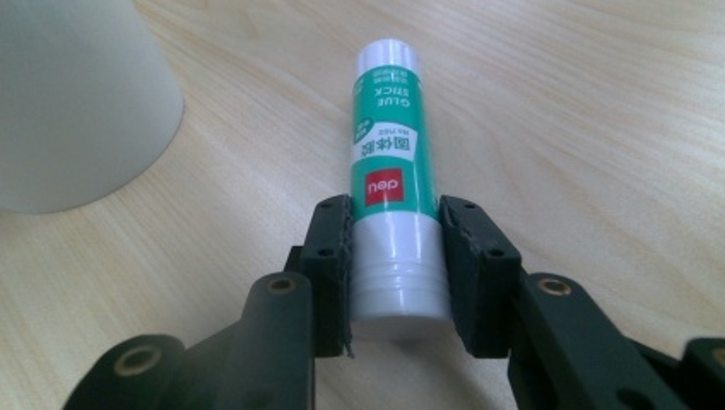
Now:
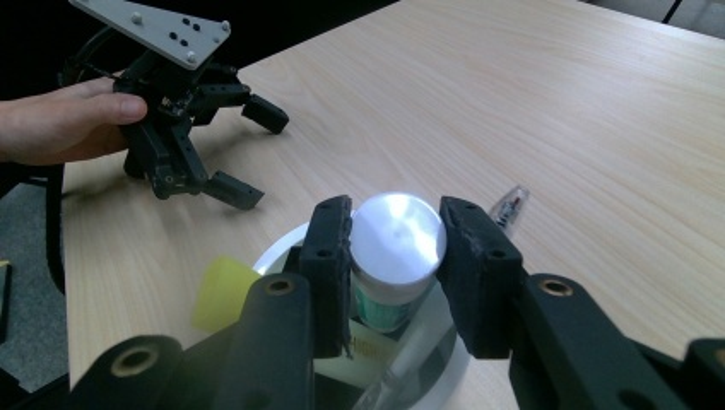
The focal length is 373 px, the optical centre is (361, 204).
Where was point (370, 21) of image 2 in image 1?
out of view
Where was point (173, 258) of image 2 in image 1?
out of view
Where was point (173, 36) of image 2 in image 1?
moved
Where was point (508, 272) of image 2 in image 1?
on the gripper
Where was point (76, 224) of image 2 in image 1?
out of view
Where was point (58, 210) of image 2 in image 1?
out of view
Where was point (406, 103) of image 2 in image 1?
out of view
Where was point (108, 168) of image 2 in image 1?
out of view
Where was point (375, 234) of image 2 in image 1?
moved
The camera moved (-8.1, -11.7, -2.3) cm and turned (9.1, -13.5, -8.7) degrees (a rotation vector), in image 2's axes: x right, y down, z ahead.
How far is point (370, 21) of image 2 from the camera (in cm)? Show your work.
Match in image 1: out of view, so can't triangulate
Estimated depth ≈ 50.0 cm
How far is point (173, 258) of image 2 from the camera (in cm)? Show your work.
Match in image 1: out of view, so can't triangulate
Estimated depth ≈ 28.0 cm
